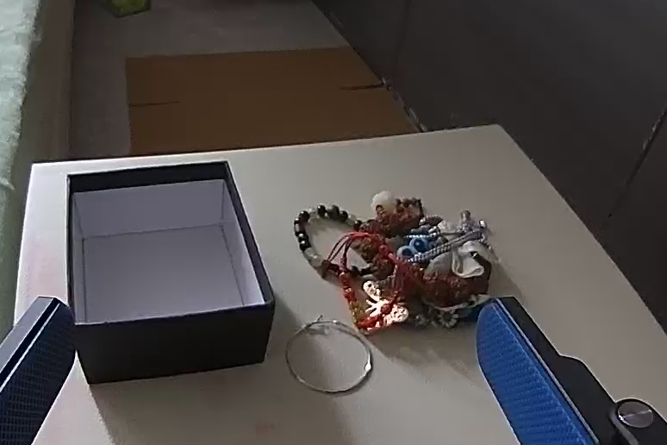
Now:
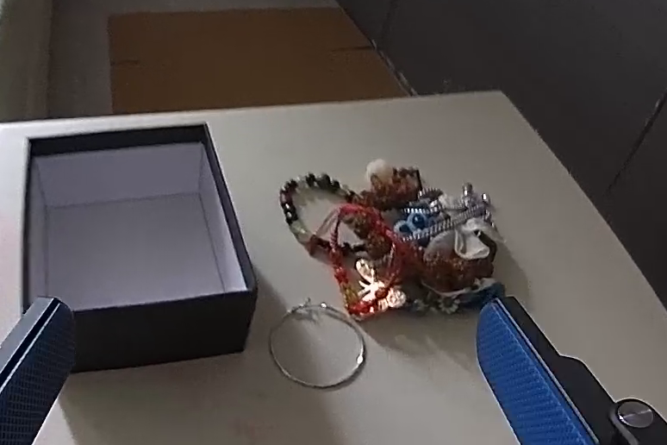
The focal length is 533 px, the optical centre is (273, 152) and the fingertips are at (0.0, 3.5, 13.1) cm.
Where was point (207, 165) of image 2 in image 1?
[228, 198]
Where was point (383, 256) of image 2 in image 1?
[387, 276]
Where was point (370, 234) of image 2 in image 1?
[375, 257]
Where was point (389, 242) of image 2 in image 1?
[392, 264]
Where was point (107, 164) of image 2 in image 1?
[138, 198]
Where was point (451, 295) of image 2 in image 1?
[449, 310]
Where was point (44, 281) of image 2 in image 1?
[83, 302]
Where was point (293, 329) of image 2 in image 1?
[307, 343]
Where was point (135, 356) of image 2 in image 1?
[166, 365]
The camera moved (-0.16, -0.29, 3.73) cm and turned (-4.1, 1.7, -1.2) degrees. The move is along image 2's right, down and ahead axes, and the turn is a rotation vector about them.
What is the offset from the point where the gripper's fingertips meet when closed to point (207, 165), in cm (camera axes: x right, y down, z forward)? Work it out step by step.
Same point in image 1: (228, 198)
Lens distortion: small
Without the rotation = (228, 198) rotated by (4.1, -1.7, 1.2) degrees = (212, 159)
Shift in y = 159 − 165 = -6 px, too small to triangulate
Estimated depth ≈ 29.2 cm
Right of the camera = (x − centre x) × depth / focal length = (207 − 273) × 29.2 / 533 = -3.6 cm
Down from the camera = (y − centre y) × depth / focal length = (165 − 152) × 29.2 / 533 = 0.7 cm
From the fingertips = (right, down, depth) − fingertips = (-3.6, 0.7, 29.2) − (0.0, 3.5, 13.1) = (-3.6, -2.8, 16.1) cm
Would closing now pinch that exact spot? no
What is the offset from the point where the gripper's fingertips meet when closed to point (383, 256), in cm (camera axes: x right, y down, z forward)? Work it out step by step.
Same point in image 1: (387, 276)
Lens distortion: too large to triangulate
Estimated depth ≈ 28.9 cm
Right of the camera ≈ 6.2 cm
Down from the camera ≈ 5.8 cm
From the fingertips = (right, down, depth) − fingertips = (6.2, 5.8, 28.9) − (0.0, 3.5, 13.1) = (6.2, 2.3, 15.8) cm
Would closing now pinch that exact spot? no
